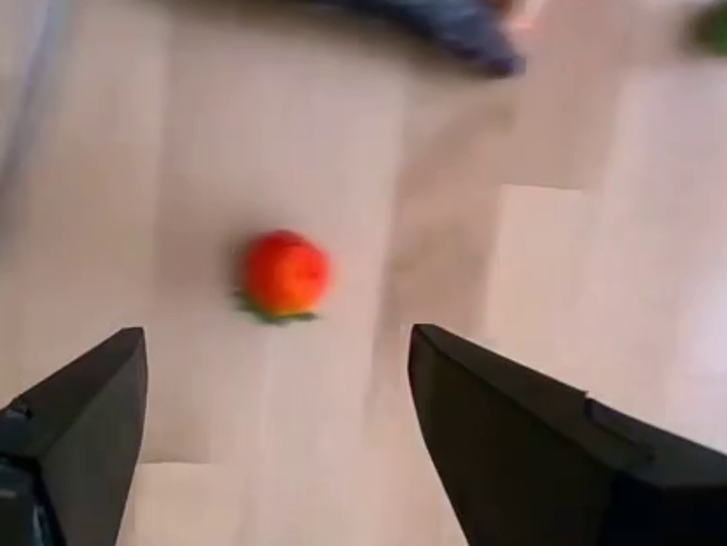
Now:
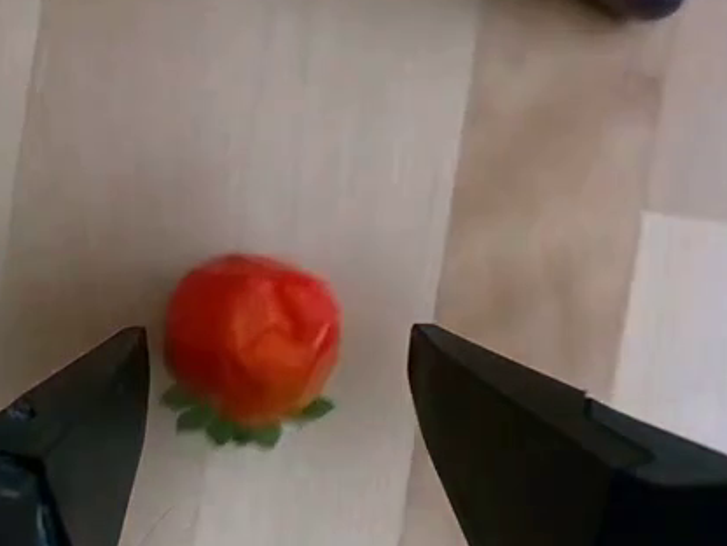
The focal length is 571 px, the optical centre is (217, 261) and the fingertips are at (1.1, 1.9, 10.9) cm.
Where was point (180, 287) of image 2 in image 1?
[248, 248]
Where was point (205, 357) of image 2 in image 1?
[266, 286]
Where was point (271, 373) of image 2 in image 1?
[296, 292]
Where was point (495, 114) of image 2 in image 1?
[417, 137]
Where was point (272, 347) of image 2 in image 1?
[297, 280]
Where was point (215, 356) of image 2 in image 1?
[271, 285]
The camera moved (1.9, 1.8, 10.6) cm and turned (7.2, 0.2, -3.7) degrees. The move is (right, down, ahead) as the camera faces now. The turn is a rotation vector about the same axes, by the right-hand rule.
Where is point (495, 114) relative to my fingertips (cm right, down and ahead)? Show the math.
Same point in image 1: (417, 137)
Lens distortion: small
Without the rotation = (417, 137) rotated by (-7.2, -0.2, 3.7) degrees = (416, 223)
Disparity in y = 223 - 114 = 109 px
Pixels from centre = 223 - 261 = -38 px
Depth = (focal length * move down - pixels from centre * move ahead) / disparity = (571 * 1.8 - (-38) * 10.6) / 109 = (1027.8 - (-402.8)) / 109 = 1430.6 / 109 = 13.1 cm
Right of the camera = (x - centre x) * depth / focal length = (495 - 217) * 13.1 / 571 = 6.4 cm
Down from the camera = (y - centre y) * depth / focal length = (114 - 261) * 13.1 / 571 = -3.4 cm
Offset = (right, down, depth) - fingertips = (6.4, -3.4, 13.1) - (1.1, 1.9, 10.9) = (5.3, -5.3, 2.2) cm
Between the fingers? no
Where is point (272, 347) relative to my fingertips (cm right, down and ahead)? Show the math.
Same point in image 1: (297, 280)
Lens distortion: small, but the point shifts too little to triangulate reliably
Depth ≈ 9.6 cm
Right of the camera = (x - centre x) * depth / focal length = (272 - 217) * 9.6 / 571 = 0.9 cm
Down from the camera = (y - centre y) * depth / focal length = (347 - 261) * 9.6 / 571 = 1.4 cm
Offset = (right, down, depth) - fingertips = (0.9, 1.4, 9.6) - (1.1, 1.9, 10.9) = (-0.2, -0.5, -1.3) cm
Between the fingers? yes
